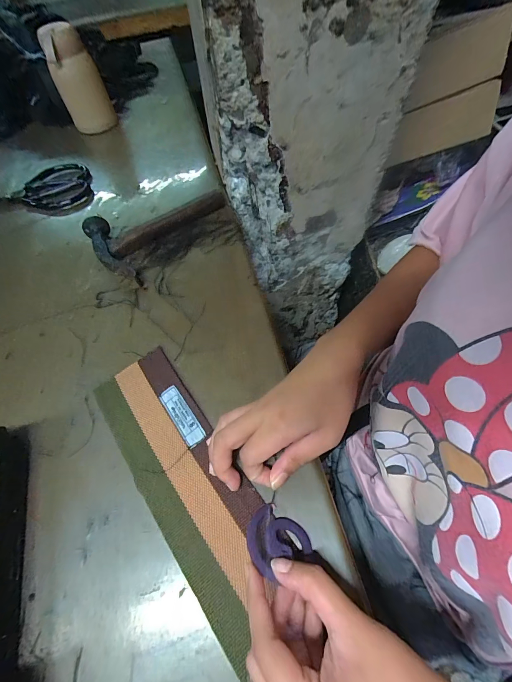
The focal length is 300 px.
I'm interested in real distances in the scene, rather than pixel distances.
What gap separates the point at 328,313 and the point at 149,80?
0.66 meters

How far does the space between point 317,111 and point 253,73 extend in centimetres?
7.7

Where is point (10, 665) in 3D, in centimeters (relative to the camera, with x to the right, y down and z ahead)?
(-16.7, 22.1, 20.6)

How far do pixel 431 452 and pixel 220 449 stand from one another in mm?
164

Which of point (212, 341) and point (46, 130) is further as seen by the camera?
point (46, 130)

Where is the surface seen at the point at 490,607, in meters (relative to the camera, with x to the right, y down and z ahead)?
(0.132, 0.151, 0.171)

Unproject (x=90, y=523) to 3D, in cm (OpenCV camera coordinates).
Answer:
(-13.7, 15.2, 25.1)

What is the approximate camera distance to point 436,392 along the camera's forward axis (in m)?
0.20

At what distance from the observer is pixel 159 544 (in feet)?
0.79

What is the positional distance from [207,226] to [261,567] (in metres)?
0.38

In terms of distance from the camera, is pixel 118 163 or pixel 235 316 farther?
pixel 118 163

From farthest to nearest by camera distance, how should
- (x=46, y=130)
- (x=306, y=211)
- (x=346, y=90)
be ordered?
(x=46, y=130) > (x=306, y=211) > (x=346, y=90)

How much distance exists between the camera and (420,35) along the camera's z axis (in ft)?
0.95

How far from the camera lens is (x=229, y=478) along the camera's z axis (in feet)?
0.80

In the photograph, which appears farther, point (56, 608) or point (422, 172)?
point (422, 172)

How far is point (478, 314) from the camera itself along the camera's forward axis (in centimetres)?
17.5

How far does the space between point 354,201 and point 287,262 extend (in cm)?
13.6

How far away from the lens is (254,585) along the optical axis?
0.643ft

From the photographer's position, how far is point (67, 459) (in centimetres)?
27.7

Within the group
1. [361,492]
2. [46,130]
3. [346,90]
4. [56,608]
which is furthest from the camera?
[46,130]

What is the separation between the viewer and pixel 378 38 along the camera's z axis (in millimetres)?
282

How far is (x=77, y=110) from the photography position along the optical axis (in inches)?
21.71

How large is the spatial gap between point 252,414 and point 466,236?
0.24 m
